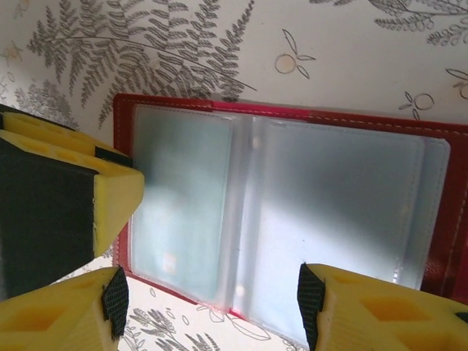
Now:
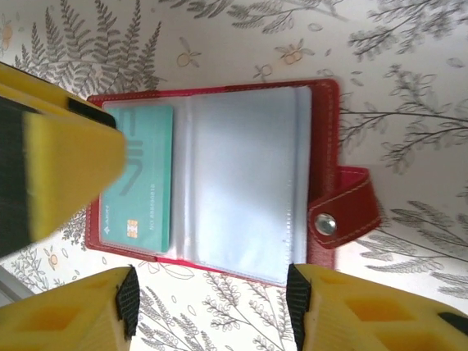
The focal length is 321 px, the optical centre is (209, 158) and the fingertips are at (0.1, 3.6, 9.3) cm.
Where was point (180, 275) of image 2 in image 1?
[252, 333]
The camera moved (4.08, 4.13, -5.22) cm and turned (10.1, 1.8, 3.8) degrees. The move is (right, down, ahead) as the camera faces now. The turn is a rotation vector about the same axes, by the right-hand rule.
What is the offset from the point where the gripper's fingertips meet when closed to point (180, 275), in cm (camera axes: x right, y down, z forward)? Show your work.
Same point in image 1: (252, 333)
Lens distortion: small
Without the rotation = (252, 333) rotated by (-10.1, -1.8, -3.8) degrees = (261, 411)
Parallax in y = 411 - 275 = 136 px
Pixels from centre = 411 - 158 = 253 px
Depth = (focal length * move down - pixels from centre * move ahead) / parallax = (321 * 4.13 - 253 * (-5.22)) / 136 = (1325.73 - (-1320.66)) / 136 = 2646.39 / 136 = 19.5 cm
Right of the camera = (x - centre x) * depth / focal length = (180 - 209) * 19.5 / 321 = -1.8 cm
Down from the camera = (y - centre y) * depth / focal length = (275 - 158) * 19.5 / 321 = 7.1 cm
From the fingertips = (right, down, depth) - fingertips = (-1.8, 7.1, 19.5) - (0.1, 3.6, 9.3) = (-1.9, 3.5, 10.2) cm
Would the fingertips close on that exact spot? no
